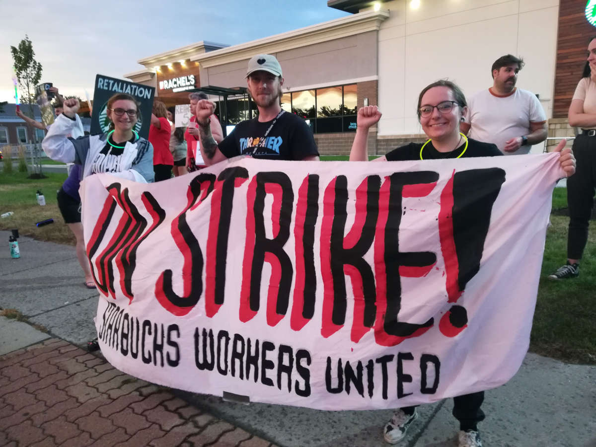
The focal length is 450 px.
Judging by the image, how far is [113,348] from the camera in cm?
293

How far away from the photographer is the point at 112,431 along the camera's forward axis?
249cm

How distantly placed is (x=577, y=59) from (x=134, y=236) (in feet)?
57.8

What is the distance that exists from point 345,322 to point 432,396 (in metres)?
0.53

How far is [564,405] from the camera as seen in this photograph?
8.23 ft

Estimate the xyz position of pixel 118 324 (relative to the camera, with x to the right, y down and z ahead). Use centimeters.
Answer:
(-118, 66, 294)

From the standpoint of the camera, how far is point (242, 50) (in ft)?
87.6

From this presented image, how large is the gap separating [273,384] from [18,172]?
2223cm

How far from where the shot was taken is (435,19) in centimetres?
1884

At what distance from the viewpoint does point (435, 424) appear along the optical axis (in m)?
2.44

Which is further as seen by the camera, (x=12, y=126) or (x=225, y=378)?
(x=12, y=126)

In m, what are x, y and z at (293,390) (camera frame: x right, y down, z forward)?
(-0.02, 0.86, 2.31)

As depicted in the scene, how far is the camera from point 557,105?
16.3 meters

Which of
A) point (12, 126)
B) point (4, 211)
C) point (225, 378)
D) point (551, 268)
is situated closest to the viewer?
point (225, 378)

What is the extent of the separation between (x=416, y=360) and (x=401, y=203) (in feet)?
2.60

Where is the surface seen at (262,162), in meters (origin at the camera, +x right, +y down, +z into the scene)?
(-0.21, -0.37, 2.71)

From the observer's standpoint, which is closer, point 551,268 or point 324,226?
point 324,226

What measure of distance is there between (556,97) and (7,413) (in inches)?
730

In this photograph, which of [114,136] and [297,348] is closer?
[297,348]

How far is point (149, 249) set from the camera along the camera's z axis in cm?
288

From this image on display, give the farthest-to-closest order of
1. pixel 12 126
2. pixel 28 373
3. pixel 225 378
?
pixel 12 126
pixel 28 373
pixel 225 378

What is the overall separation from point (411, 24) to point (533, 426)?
2020 cm

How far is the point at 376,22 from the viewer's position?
2053 centimetres
